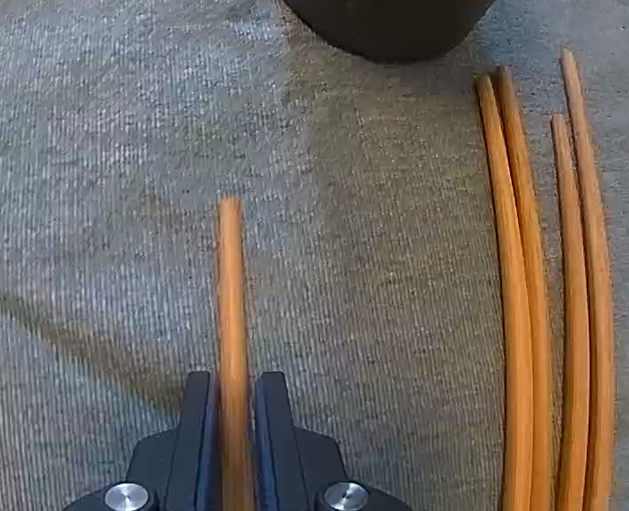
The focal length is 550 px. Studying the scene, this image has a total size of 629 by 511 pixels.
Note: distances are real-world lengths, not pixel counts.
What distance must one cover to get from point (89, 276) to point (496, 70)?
149mm

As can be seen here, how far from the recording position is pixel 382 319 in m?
0.14

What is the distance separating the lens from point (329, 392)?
13.6cm

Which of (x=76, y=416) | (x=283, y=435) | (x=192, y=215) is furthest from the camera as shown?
(x=192, y=215)

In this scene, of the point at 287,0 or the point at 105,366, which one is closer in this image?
the point at 105,366

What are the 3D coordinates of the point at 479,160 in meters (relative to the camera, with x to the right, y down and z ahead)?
(0.052, -0.029, 0.167)

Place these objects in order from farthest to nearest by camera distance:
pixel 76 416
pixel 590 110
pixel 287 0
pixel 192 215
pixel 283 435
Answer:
pixel 590 110, pixel 287 0, pixel 192 215, pixel 76 416, pixel 283 435

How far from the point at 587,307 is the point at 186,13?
157 mm

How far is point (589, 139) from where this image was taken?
178 mm

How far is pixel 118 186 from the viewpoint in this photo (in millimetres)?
137

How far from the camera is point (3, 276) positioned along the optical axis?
0.12 meters

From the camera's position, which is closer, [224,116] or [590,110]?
[224,116]

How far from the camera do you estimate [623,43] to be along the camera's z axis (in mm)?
207

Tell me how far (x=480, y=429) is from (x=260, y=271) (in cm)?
7.5

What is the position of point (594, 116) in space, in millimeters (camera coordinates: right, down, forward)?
(109, -52, 188)

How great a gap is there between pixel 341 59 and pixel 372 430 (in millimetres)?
109

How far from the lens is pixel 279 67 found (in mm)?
158

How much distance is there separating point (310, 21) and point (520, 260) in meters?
0.10

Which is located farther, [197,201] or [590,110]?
[590,110]

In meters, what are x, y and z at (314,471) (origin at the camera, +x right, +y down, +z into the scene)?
(0.001, 0.036, 0.087)

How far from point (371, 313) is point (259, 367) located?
0.108 feet

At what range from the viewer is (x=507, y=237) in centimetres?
15.7

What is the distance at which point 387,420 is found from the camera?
0.452 ft
